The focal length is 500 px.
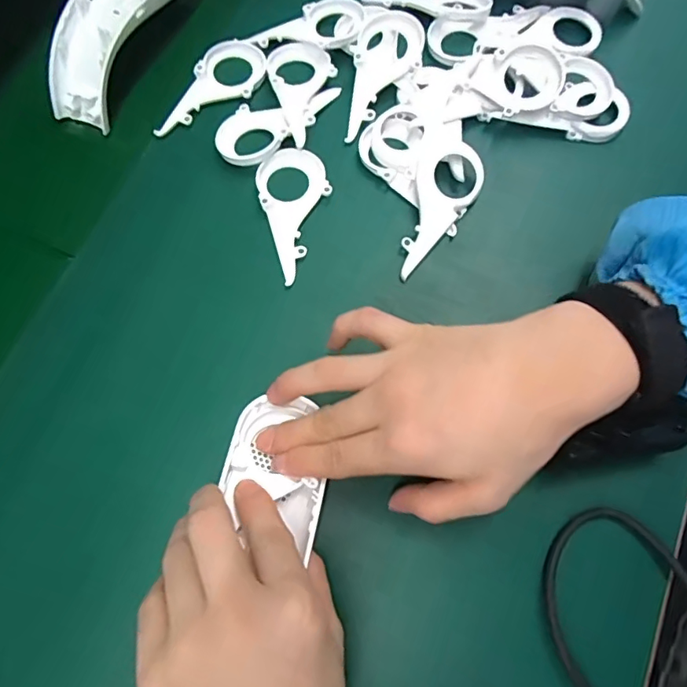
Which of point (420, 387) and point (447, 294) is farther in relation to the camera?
point (447, 294)

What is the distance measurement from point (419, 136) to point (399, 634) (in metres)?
0.30

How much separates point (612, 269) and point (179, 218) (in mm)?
266

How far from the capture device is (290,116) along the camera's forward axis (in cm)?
33.4

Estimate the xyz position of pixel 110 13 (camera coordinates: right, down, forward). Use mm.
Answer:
(-165, -234, 355)

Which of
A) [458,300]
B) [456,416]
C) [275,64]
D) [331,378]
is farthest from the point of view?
[275,64]

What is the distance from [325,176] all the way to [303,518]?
0.693 ft

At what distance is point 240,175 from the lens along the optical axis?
33.5 centimetres

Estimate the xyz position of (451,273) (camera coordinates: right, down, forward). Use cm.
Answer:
(6.8, -4.4, 31.5)

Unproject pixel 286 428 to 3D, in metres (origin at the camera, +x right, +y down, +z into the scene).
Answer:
(-0.030, 0.045, 0.266)

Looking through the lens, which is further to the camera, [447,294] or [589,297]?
[447,294]

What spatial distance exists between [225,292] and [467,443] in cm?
20.2

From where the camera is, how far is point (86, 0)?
346 millimetres

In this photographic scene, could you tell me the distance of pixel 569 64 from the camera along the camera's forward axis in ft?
1.11

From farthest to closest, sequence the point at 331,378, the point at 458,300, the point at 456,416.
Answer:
1. the point at 458,300
2. the point at 331,378
3. the point at 456,416

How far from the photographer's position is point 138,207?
1.093 feet

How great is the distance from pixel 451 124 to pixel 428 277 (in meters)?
0.11

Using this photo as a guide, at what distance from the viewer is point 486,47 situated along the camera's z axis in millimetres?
352

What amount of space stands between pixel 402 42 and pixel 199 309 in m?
0.23

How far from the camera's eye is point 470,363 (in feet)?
0.73

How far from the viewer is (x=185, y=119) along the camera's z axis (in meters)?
0.34

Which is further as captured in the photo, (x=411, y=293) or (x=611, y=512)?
(x=411, y=293)

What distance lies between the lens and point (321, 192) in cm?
32.4
